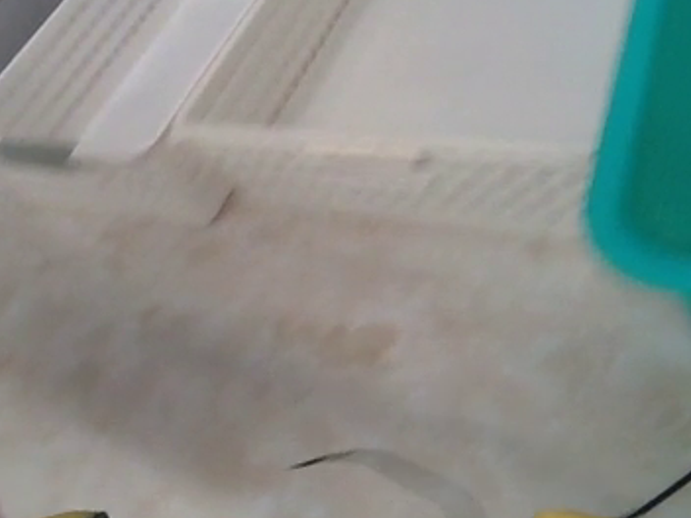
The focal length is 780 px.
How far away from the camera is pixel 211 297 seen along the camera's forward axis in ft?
1.54

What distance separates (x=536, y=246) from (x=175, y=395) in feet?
0.70

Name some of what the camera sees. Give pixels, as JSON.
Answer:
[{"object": "black wire", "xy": [678, 489]}]

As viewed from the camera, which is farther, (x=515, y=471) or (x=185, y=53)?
(x=185, y=53)

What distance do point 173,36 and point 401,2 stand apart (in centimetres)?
22.0

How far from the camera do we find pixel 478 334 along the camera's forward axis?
38.8 centimetres

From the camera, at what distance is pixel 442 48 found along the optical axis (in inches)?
20.89

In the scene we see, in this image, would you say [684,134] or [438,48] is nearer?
[684,134]

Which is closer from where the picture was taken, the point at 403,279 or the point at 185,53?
the point at 403,279

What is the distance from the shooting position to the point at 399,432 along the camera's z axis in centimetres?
36.9

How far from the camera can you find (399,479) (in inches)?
13.96

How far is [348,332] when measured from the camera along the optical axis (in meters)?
0.42

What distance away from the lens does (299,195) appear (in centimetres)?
46.6

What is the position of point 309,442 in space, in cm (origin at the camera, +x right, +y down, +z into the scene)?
(-1.8, 9.1, 38.4)

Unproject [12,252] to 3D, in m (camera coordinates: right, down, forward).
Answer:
(-0.252, -0.005, 0.574)

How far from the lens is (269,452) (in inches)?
15.28

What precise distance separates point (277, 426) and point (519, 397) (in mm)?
122

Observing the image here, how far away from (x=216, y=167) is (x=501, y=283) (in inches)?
7.56
